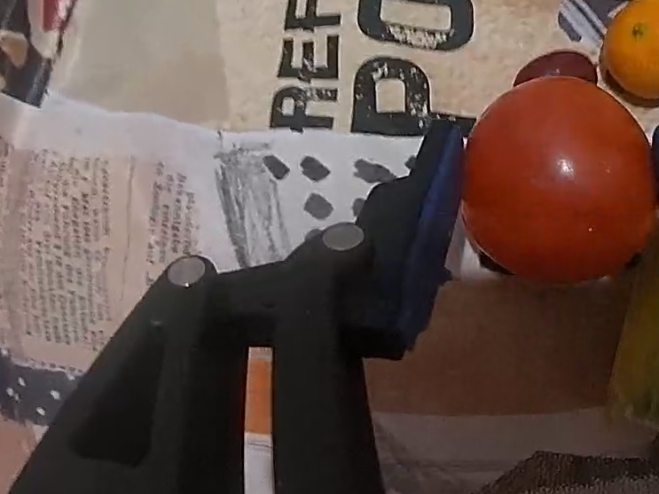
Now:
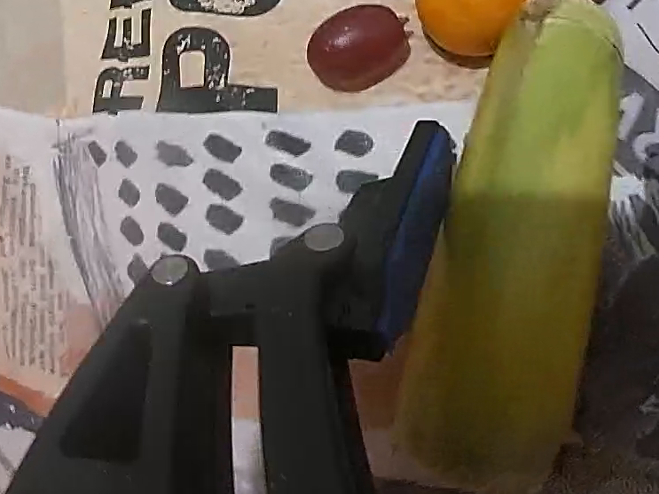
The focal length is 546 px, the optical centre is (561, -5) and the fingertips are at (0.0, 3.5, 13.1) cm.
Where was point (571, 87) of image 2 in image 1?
out of view
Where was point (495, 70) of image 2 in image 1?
out of view
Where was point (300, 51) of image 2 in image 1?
[499, 86]
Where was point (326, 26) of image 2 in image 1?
[532, 67]
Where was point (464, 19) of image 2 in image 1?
[657, 68]
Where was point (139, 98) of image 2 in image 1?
[329, 118]
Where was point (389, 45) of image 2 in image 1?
[587, 86]
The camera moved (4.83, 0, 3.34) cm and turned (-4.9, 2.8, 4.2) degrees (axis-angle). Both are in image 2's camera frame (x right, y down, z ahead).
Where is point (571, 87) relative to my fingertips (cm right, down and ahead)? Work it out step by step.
Match in image 1: out of view, so can't triangulate
Depth ≈ 11.9 cm
Right of the camera = (x - centre x) * depth / focal length = (571 - 561) * 11.9 / 546 = 0.2 cm
Down from the camera = (y - centre y) * depth / focal length = (87 - (-5)) * 11.9 / 546 = 2.0 cm
Offset = (right, down, depth) - fingertips = (0.2, 2.0, 11.9) - (0.0, 3.5, 13.1) = (0.2, -1.5, -1.2) cm
Between the fingers? maybe
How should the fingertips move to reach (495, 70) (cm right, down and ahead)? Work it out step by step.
Match in image 1: out of view, so can't triangulate
Depth ≈ 12.8 cm
Right of the camera = (x - centre x) * depth / focal length = (495 - 561) * 12.8 / 546 = -1.5 cm
Down from the camera = (y - centre y) * depth / focal length = (70 - (-5)) * 12.8 / 546 = 1.8 cm
Offset = (right, down, depth) - fingertips = (-1.5, 1.8, 12.8) - (0.0, 3.5, 13.1) = (-1.5, -1.7, -0.3) cm
Between the fingers? maybe
